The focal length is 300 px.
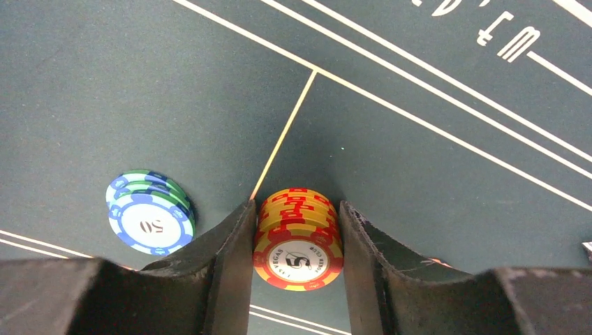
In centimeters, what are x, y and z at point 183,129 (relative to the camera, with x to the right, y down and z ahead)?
(-5.0, -1.8, 12.9)

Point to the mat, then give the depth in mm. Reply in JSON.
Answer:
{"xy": [432, 139], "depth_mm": 130}

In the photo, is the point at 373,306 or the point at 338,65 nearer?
the point at 373,306

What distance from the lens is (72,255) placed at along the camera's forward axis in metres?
0.172

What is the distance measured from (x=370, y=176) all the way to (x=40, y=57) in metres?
0.141

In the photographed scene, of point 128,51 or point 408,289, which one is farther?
point 128,51

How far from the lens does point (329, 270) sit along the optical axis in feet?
0.441

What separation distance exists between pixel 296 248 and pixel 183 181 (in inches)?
2.46

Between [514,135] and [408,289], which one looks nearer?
[408,289]

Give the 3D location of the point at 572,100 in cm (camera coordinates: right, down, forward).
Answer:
(10.8, -2.9, 12.0)

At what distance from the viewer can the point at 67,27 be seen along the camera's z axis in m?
0.108

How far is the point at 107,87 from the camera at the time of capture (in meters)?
0.120

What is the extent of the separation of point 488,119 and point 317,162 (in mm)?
74

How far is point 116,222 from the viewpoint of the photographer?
0.144 m

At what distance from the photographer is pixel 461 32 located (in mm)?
107

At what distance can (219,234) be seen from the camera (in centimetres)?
10.0

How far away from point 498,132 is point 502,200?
0.129ft

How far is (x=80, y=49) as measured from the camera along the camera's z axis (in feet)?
0.368
